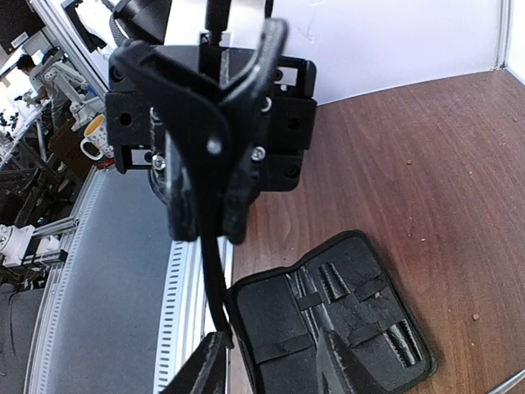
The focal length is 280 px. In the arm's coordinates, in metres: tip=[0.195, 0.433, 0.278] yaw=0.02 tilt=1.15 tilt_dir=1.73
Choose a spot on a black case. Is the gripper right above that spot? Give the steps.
Black case: at (325, 323)
Going straight down, the gripper lands at: (337, 376)
Offset right in the image ≈ -0.009 m
Offset up in the image ≈ 0.068 m
Image right, in the arm's axes = (cos(yaw), sin(yaw)) = (cos(0.02), sin(0.02)) = (1.000, 0.020)
Image up, in the arm's axes = (-sin(yaw), cos(yaw)) = (-0.020, 1.000)
Move = offset right × image right + offset up × image up = -0.009 × (1.000, 0.020) + 0.068 × (-0.020, 1.000) = (-0.010, 0.068) m
Goal = tip + move = (0.195, 0.433) + (-0.010, 0.068) = (0.185, 0.501) m
Distance to move = √((-0.010)² + 0.068²) = 0.069 m
Lined up (within 0.02 m)? 0.069 ≥ 0.02, so no
